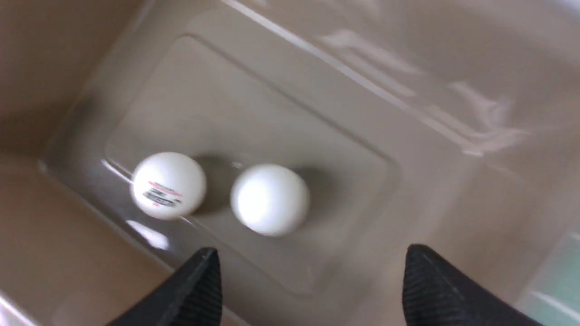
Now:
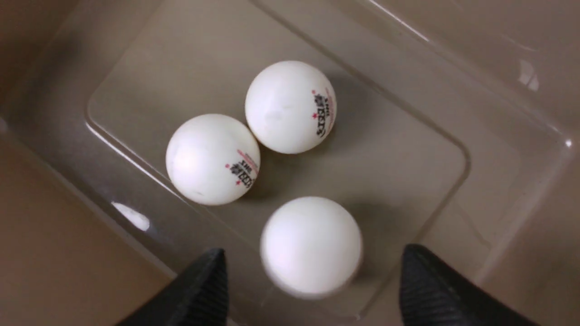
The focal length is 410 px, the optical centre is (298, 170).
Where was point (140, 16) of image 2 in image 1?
[143, 74]
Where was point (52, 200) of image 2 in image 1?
[81, 222]
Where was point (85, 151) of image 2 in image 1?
[105, 183]
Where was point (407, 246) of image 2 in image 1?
on the gripper
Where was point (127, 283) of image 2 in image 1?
[137, 283]
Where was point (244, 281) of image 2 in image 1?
[229, 279]
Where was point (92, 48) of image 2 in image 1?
[107, 102]
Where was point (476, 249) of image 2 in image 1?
hidden
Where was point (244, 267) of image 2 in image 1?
[229, 268]
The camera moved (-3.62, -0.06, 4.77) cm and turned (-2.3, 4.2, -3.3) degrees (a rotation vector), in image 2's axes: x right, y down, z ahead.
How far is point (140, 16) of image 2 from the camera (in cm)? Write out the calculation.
In image 1: (143, 74)
Lens distortion: small
Corrected for the turn = (143, 74) rotated by (2.3, -4.2, 3.3) degrees = (112, 43)
Shift in x = 112 - 140 = -28 px
Pixels from centre = 112 - 298 = -186 px
Depth = (focal length * move right - pixels from centre * move ahead) / shift = (410 * (-3.62) - (-186) * 4.77) / (-28) = (-1484.2 - (-887.22)) / (-28) = -596.98 / (-28) = 21.3 cm
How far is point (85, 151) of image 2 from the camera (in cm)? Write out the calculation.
In image 1: (105, 183)
Lens distortion: small
Corrected for the turn = (105, 183) rotated by (2.3, -4.2, 3.3) degrees = (67, 154)
Shift in x = 67 - 85 = -18 px
Pixels from centre = 67 - 298 = -231 px
Depth = (focal length * move right - pixels from centre * move ahead) / shift = (410 * (-3.62) - (-231) * 4.77) / (-18) = (-1484.2 - (-1101.87)) / (-18) = -382.33 / (-18) = 21.2 cm
